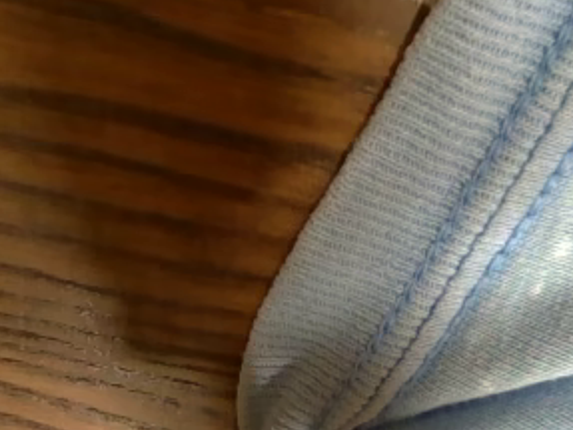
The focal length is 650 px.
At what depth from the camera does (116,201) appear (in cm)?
7.9

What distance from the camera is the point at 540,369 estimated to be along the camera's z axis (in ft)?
0.292

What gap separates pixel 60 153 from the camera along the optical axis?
0.250 ft

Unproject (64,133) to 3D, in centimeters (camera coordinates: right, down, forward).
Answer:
(-2.6, -0.9, 7.5)

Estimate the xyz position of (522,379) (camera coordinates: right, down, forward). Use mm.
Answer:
(33, 23, 90)

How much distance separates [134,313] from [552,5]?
0.062 m

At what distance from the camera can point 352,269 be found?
82 millimetres

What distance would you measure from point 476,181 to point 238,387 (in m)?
0.042

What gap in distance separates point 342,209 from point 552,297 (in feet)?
0.102

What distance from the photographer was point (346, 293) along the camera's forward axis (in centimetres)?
8.3

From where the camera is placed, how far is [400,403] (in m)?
0.091

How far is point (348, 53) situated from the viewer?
2.82 inches

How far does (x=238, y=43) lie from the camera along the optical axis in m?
0.071

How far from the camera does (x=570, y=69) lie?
7.3 centimetres

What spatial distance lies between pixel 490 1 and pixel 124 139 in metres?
0.043

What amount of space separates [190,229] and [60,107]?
0.020 meters

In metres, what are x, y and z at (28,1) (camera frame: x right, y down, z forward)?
(-0.027, -0.023, 0.070)
